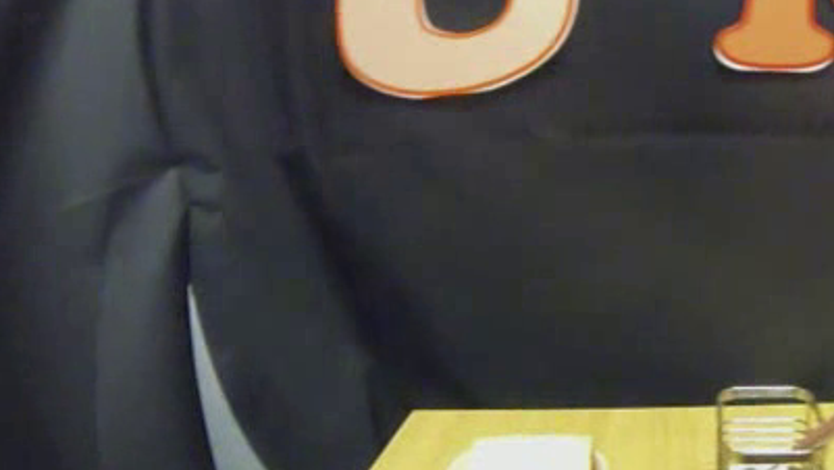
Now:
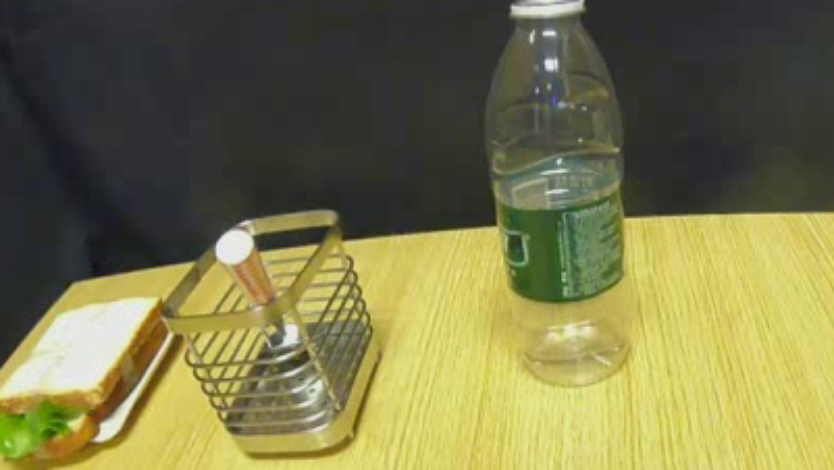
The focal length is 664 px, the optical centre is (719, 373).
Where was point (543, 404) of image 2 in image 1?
out of view
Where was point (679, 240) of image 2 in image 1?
out of view
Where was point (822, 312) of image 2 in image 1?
out of view
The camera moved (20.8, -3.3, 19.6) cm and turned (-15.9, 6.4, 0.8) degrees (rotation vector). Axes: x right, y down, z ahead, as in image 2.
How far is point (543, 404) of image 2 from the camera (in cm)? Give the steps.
Same point in image 1: out of view, so can't triangulate
Estimated depth ≈ 33.6 cm
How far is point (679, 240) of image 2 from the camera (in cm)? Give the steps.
Same point in image 1: out of view, so can't triangulate
Estimated depth ≈ 46.5 cm
